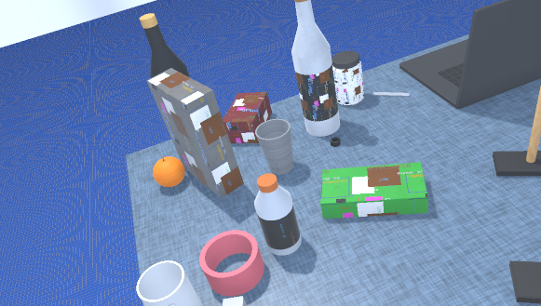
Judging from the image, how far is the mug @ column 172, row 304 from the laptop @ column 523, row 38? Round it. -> roughly 32 inches
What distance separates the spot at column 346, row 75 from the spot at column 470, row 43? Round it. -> roughly 10 inches
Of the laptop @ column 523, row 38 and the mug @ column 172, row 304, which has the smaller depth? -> the mug
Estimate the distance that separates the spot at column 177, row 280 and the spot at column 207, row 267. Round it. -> roughly 2 inches
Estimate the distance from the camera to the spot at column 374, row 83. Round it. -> roughly 43 inches
